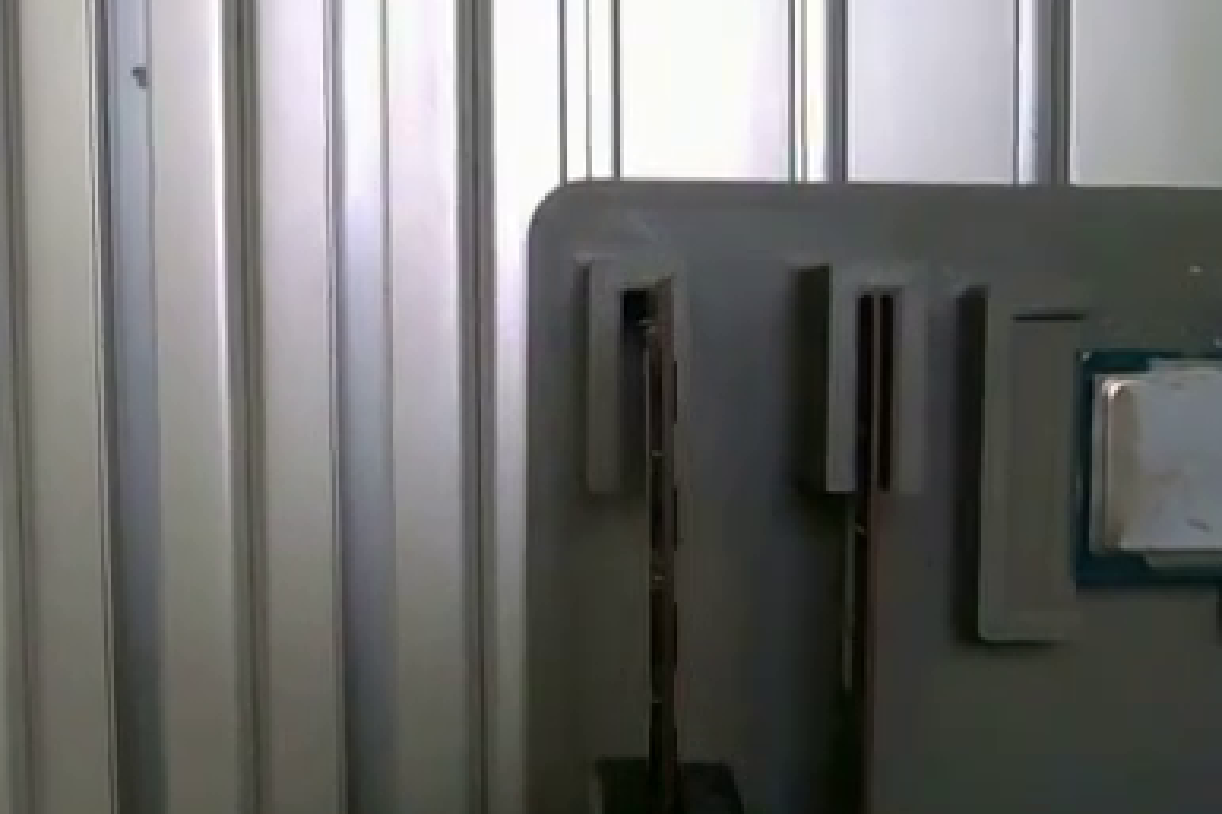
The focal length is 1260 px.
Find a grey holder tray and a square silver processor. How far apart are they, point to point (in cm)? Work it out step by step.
Grey holder tray: pixel (1207, 764), depth ~ 21.3 cm
Square silver processor: pixel (1185, 432), depth ~ 19.8 cm
Gap across the image ~ 5.8 cm
Depth gap = 21.3 - 19.8 = 1.5 cm
Straight-line distance = sqrt(gap across the image**2 + depth gap**2) = sqrt(5.8**2 + 1.5**2) = 6.0 cm
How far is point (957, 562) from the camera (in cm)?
20.8
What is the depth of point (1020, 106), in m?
0.214
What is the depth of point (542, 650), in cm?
21.0
